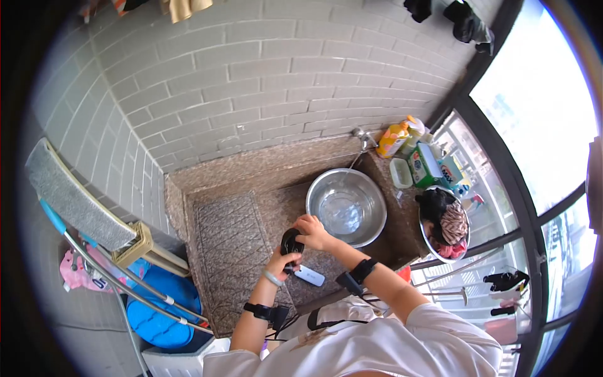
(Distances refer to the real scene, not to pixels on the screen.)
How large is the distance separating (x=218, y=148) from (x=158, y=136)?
0.208m

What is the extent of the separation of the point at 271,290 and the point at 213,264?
326 mm

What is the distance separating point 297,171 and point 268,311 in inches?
23.74

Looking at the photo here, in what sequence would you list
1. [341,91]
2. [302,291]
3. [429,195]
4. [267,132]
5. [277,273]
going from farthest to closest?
[302,291] → [429,195] → [267,132] → [341,91] → [277,273]

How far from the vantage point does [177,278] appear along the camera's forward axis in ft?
1.930

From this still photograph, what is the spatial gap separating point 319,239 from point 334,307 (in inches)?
7.76

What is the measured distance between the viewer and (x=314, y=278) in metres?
0.751

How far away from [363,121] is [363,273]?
55.8cm

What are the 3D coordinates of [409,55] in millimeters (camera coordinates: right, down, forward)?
(326, -421, 453)

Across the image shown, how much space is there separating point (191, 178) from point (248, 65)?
45.4 cm

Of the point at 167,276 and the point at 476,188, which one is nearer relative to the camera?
the point at 167,276

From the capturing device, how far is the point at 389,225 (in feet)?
2.791

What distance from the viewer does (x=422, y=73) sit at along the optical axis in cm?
53.1

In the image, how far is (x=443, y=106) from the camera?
720 millimetres

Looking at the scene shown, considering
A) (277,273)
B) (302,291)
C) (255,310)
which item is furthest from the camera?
(302,291)

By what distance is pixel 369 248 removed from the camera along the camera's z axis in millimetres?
1056

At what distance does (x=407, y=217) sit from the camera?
29.75 inches

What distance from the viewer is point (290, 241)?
1.588 ft

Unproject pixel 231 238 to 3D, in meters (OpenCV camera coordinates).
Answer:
(-0.303, 0.205, 0.690)

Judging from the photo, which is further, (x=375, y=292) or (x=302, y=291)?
(x=302, y=291)

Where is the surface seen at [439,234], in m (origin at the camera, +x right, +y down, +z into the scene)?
(0.539, 0.203, 0.641)

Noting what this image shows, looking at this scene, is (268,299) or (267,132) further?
(267,132)

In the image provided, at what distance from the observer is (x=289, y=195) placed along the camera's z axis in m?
0.942
